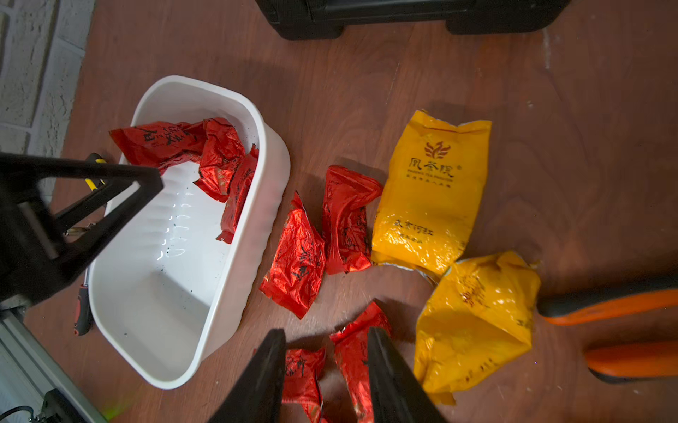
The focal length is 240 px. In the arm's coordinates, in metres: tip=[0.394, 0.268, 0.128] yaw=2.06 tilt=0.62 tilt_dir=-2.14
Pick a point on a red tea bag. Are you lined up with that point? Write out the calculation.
Red tea bag: at (290, 285)
Spot straight below the gripper: (375, 281)
Gap right in the image ≈ -0.075 m
Gap up in the image ≈ -0.007 m
Image right, in the arm's axes = (cos(yaw), sin(yaw)) = (cos(2.06), sin(2.06)) = (-0.470, 0.883)
Image up, in the arm's axes = (-sin(yaw), cos(yaw)) = (-0.883, -0.470)
Move = gap right × image right + gap up × image up = -0.075 × (-0.470, 0.883) + (-0.007) × (-0.883, -0.470) = (0.041, -0.063) m
Target = tip + move = (0.394, 0.268) + (0.041, -0.063) = (0.435, 0.205) m
Distance to move = √(0.041² + (-0.063)²) = 0.075 m
Lined up (within 0.02 m)? 0.075 ≥ 0.02, so no
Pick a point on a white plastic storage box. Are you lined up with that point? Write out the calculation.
White plastic storage box: at (170, 281)
Spot straight below the gripper: (375, 281)
Gap right in the image ≈ -0.248 m
Gap up in the image ≈ -0.021 m
Image right, in the arm's axes = (cos(yaw), sin(yaw)) = (cos(2.06), sin(2.06)) = (-0.470, 0.883)
Image up, in the arm's axes = (-sin(yaw), cos(yaw)) = (-0.883, -0.470)
Move = gap right × image right + gap up × image up = -0.248 × (-0.470, 0.883) + (-0.021) × (-0.883, -0.470) = (0.135, -0.209) m
Target = tip + move = (0.394, 0.268) + (0.135, -0.209) = (0.529, 0.059) m
Distance to move = √(0.135² + (-0.209)²) = 0.249 m
Lined up (within 0.02 m)? 0.249 ≥ 0.02, so no
